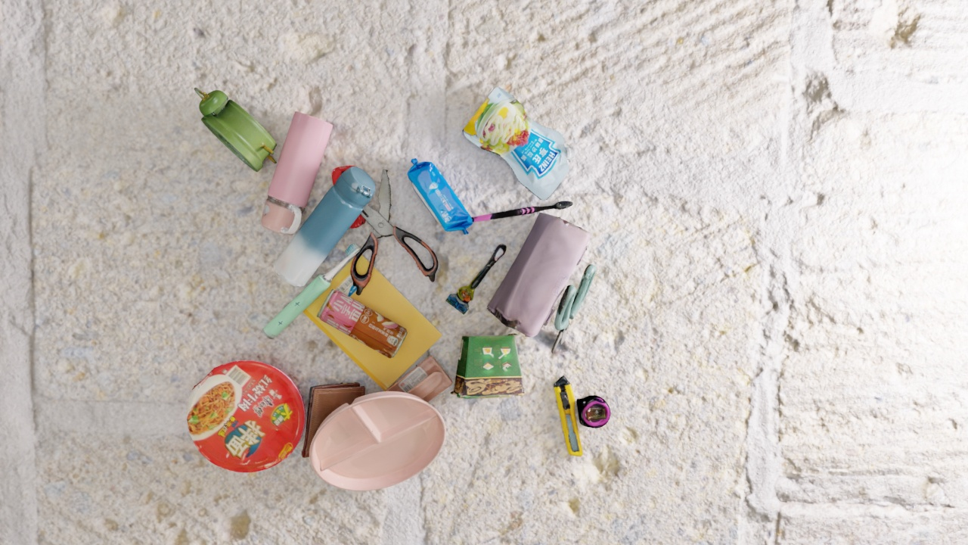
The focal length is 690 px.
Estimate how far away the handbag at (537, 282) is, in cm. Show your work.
Edges: (568, 222), (509, 327)
Actual size across the line of sight ≈ 20.2 cm
Apparent size = sqrt((568 - 509)^2 + (327 - 222)^2) = 120 px
Depth = focal length * actual size / apparent size = 690 * 20.2 / 120 = 116.2 cm
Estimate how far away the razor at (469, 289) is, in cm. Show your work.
Edges: (501, 244), (457, 310)
Actual size across the line of sight ≈ 13.9 cm
Apparent size = sqrt((501 - 457)^2 + (310 - 244)^2) = 79 px
Depth = focal length * actual size / apparent size = 690 * 13.9 / 79 = 121.4 cm
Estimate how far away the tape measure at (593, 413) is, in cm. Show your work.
Edges: (577, 411), (610, 411)
Actual size across the line of sight ≈ 5.9 cm
Apparent size = 610 - 577 = 33 px
Depth = focal length * actual size / apparent size = 690 * 5.9 / 33 = 123.4 cm
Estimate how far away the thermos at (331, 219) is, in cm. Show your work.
Edges: (366, 173), (284, 279)
Actual size across the line of sight ≈ 22.0 cm
Apparent size = sqrt((366 - 284)^2 + (279 - 173)^2) = 134 px
Depth = focal length * actual size / apparent size = 690 * 22.0 / 134 = 113.3 cm
